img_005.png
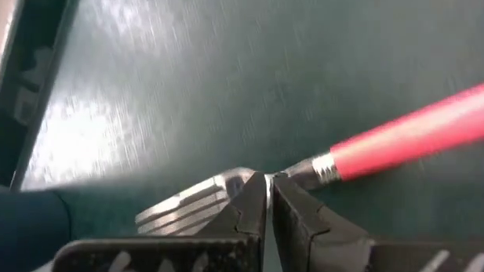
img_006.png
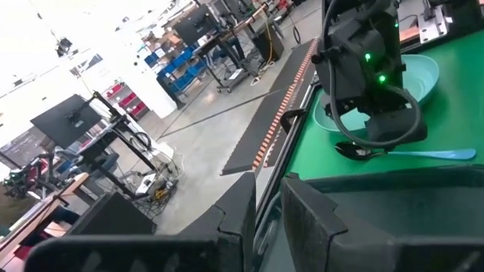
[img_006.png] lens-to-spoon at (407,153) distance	40.5 cm
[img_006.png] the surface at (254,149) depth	251.1 cm
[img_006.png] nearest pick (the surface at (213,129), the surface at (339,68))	The surface at (339,68)
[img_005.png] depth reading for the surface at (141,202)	16.5 cm
